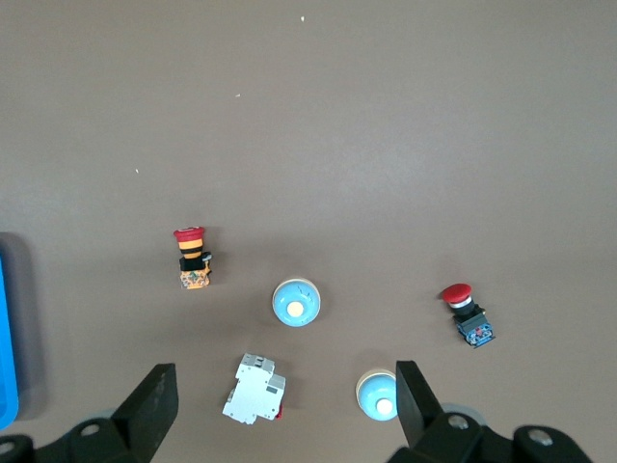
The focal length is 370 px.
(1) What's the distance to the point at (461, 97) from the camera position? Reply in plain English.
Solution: I'd estimate 477 millimeters.
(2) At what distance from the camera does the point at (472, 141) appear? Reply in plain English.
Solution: About 482 millimeters.
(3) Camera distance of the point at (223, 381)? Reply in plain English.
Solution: 516 millimeters from the camera.
